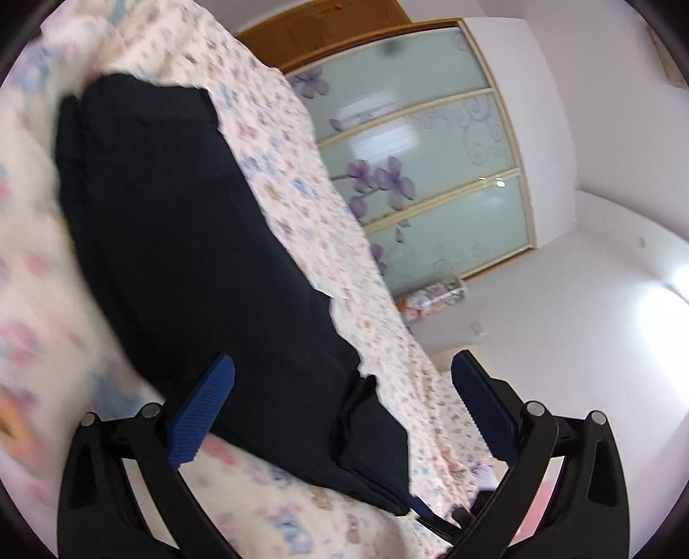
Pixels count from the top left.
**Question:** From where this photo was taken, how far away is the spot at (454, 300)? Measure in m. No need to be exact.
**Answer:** 2.30 meters

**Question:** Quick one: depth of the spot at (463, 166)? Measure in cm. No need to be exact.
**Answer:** 204 centimeters

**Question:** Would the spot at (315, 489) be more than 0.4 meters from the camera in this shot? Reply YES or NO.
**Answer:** NO

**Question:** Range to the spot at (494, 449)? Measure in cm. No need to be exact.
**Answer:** 7 centimeters

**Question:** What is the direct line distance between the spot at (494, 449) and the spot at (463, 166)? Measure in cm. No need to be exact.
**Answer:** 248 centimeters

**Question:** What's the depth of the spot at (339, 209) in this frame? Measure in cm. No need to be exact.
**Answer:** 112 centimeters

